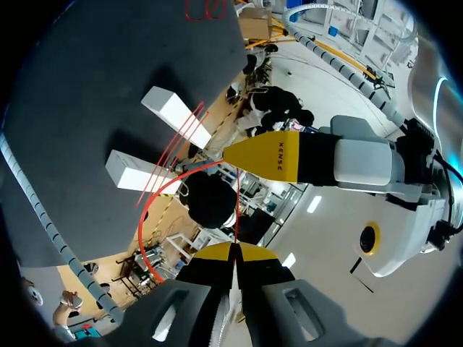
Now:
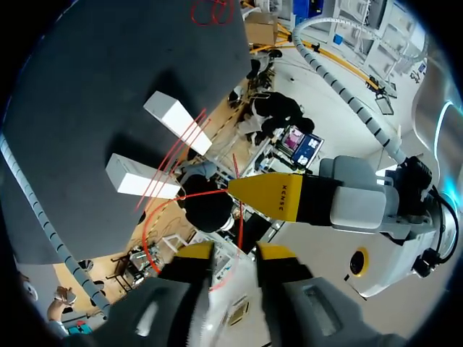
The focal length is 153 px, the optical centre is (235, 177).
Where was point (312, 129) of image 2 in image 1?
[311, 121]
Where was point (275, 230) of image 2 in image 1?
[279, 225]
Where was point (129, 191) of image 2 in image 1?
[129, 187]
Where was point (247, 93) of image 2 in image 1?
[245, 89]
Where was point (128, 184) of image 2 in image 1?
[128, 179]
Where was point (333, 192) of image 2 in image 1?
[333, 146]
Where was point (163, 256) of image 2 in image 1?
[168, 256]
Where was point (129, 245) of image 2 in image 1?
[133, 246]
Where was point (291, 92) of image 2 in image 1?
[289, 86]
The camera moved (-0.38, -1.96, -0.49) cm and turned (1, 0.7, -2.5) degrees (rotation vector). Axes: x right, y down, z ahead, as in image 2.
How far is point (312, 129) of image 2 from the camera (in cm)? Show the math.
In image 1: (311, 121)
Lens distortion: too large to triangulate
Estimated depth ≈ 167.3 cm
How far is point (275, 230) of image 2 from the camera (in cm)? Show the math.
In image 1: (279, 225)
Lens distortion: small
With the camera's turn undone = (279, 225) rotated by (-1, -0.7, 2.5) degrees = (275, 230)
Disparity in x = 275 - 275 = 0 px, too small to triangulate
Estimated depth ≈ 599.4 cm
